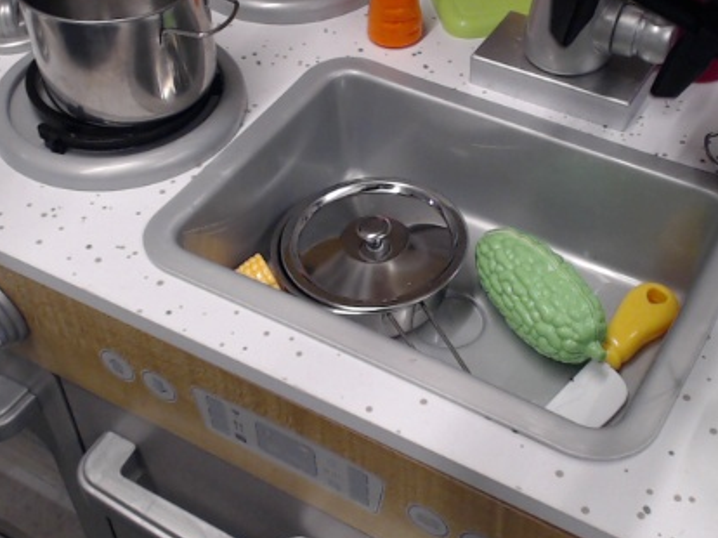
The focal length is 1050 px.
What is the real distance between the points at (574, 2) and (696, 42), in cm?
5.7
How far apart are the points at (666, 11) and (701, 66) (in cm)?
2.8
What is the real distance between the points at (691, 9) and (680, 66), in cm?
2.5
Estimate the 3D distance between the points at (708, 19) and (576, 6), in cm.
5.9
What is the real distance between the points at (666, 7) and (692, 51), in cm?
2.2
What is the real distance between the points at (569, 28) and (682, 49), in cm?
5.5
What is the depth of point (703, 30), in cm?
44.1
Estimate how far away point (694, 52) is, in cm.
45.1
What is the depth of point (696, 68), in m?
0.46
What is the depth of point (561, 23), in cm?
48.3
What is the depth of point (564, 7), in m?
0.47
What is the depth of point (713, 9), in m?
0.44
